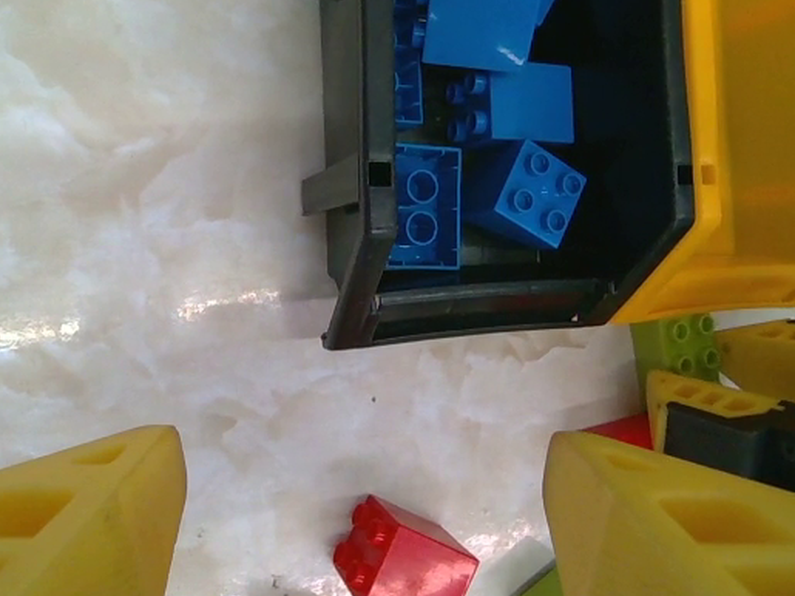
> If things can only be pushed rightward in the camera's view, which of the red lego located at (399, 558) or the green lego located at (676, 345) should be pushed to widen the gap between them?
the green lego
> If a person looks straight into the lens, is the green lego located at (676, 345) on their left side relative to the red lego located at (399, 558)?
yes
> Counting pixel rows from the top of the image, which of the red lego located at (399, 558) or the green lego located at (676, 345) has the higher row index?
the red lego
